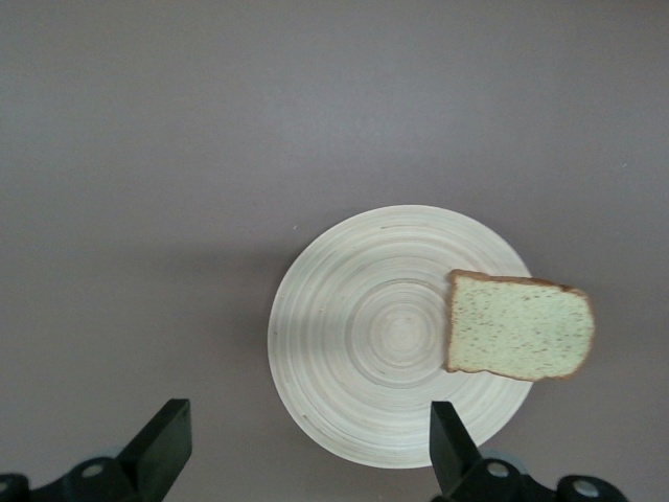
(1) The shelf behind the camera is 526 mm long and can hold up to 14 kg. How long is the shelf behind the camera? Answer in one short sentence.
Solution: The shelf is 526 mm long.
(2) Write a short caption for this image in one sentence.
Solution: A slice of bread hangs over the edge of a round, pale plate as a black gripper hovers nearby.
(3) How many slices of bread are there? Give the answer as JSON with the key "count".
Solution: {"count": 1}
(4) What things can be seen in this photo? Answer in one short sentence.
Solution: A slice of bread, a round pale plate, a grey surface and two black gripper fingers are in view.
(5) Depth to the plate at pixel (376,335), please. No need to be exact. Answer in a sentence.
Solution: The picture puts the plate at pixel (376,335) at a depth of 463 mm.
